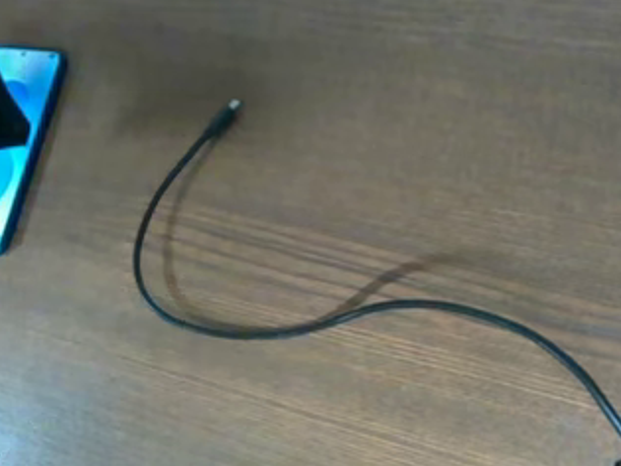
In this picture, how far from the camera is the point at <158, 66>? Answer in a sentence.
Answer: Measured from the camera, the point at <158, 66> is 0.46 m away.
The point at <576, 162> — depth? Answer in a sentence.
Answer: In this image, the depth of the point at <576, 162> is roughly 0.37 m.
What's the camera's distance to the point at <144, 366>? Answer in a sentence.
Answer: The estimated depth of the point at <144, 366> from the camera is 0.40 m.
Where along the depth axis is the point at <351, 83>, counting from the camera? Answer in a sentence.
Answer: The image puts the point at <351, 83> at a depth of 0.42 m.
